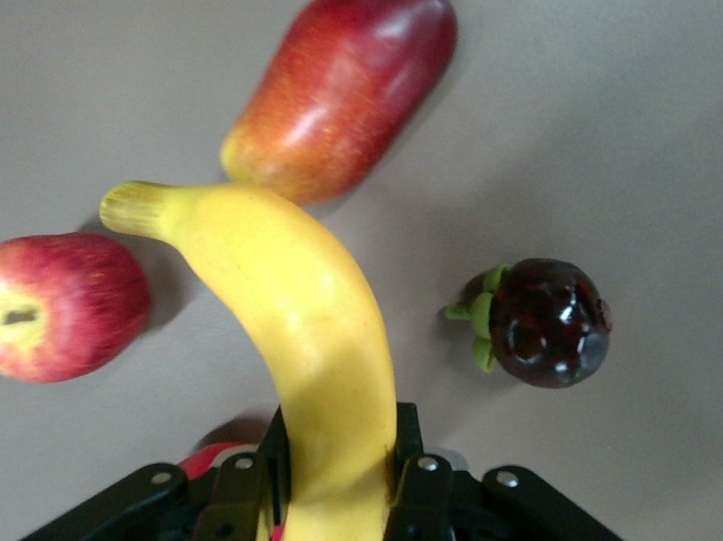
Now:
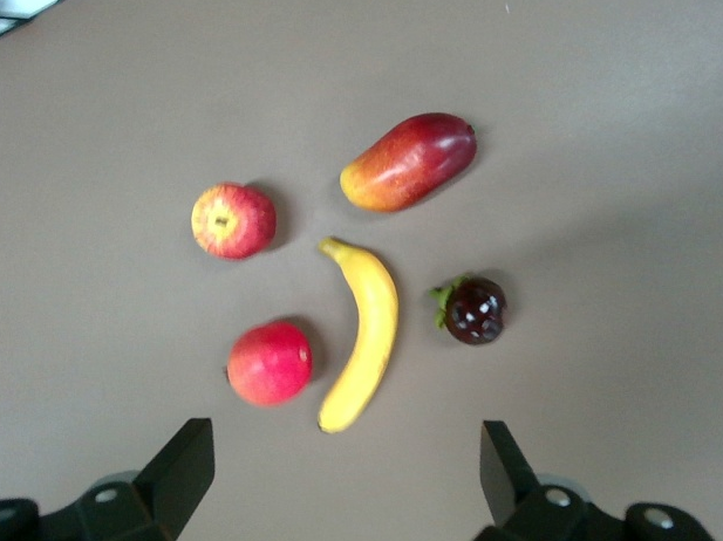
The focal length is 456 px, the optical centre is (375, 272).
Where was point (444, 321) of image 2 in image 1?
[495, 357]
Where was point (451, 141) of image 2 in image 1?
[406, 16]
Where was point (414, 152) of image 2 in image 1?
[341, 58]
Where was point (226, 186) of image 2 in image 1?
[5, 247]
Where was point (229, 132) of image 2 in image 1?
[12, 150]
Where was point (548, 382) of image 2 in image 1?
[687, 392]
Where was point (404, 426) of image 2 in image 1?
hidden
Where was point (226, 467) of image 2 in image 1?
out of view
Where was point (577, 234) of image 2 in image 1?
[667, 132]
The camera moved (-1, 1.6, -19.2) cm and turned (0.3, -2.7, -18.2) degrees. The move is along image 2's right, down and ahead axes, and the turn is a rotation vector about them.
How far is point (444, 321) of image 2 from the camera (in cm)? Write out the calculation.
Match in image 1: (495, 357)
Lens distortion: small
Corrected for the turn = (495, 357) rotated by (-0.3, 2.7, 18.2) degrees = (484, 398)
Shift in y = 398 - 321 = 77 px
Pixels from centre = 398 - 272 = 126 px
Depth = (focal length × move down - pixels from centre × move ahead) / shift = (456 × 1.6 - 126 × (-19.2)) / 77 = (729.6 - (-2419.2)) / 77 = 3148.8 / 77 = 40.9 cm
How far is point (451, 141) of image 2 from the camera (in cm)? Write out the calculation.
Match in image 1: (406, 16)
Lens distortion: small
Corrected for the turn = (406, 16) rotated by (-0.3, 2.7, 18.2) degrees = (506, 43)
Shift in y = 43 - 141 = -98 px
Pixels from centre = 43 - 272 = -229 px
Depth = (focal length × move down - pixels from centre × move ahead) / shift = (456 × 1.6 - (-229) × (-19.2)) / (-98) = (729.6 - 4396.8) / (-98) = -3667.2 / (-98) = 37.4 cm
